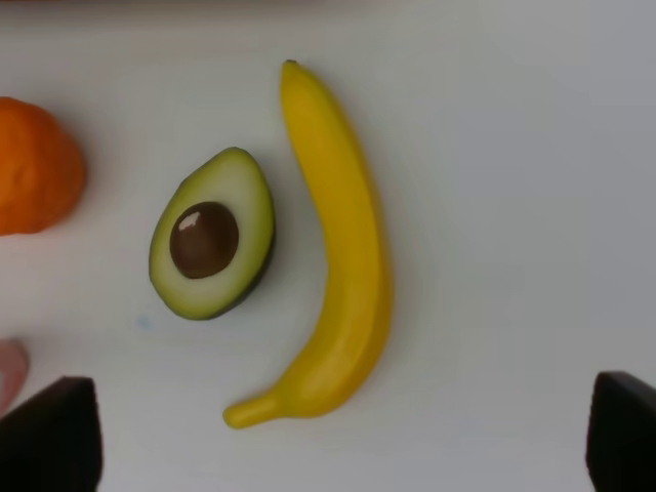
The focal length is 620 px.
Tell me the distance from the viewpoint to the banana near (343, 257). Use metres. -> 0.303 m.
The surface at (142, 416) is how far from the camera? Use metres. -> 0.333 m.
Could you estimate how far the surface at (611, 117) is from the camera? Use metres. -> 0.342 m.
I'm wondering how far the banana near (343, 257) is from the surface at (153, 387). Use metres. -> 0.128 m.
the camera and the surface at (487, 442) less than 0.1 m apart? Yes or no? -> No.
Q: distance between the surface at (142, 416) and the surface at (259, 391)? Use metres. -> 0.064 m.
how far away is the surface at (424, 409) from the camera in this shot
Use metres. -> 0.322 m.
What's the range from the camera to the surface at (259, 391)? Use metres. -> 0.330 m.
